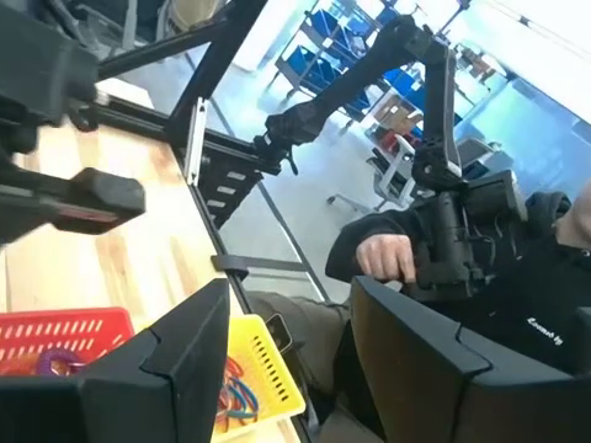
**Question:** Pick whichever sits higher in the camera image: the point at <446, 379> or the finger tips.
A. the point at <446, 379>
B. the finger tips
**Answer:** B.

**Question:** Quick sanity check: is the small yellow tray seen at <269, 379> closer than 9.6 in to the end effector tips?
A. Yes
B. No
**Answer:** B.

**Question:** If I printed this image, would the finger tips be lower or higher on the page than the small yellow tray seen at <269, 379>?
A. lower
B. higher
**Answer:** B.

